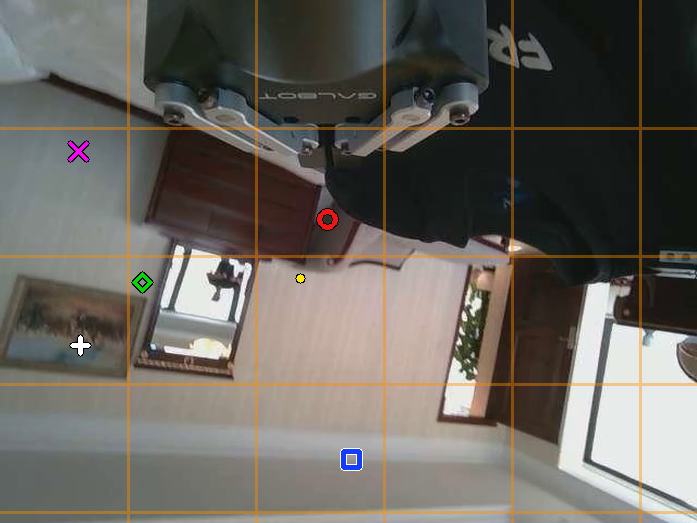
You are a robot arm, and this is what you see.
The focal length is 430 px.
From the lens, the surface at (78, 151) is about 2.93 m away.
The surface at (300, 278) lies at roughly 3.76 m from the camera.
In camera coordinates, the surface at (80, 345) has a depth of 2.95 m.
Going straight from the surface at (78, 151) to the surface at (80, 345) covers 1.36 m.
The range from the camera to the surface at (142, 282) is 3.15 m.
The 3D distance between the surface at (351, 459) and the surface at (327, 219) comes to 2.24 m.
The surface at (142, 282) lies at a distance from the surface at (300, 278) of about 1.25 m.
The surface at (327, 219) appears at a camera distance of 3.53 m.
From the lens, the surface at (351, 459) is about 3.95 m away.
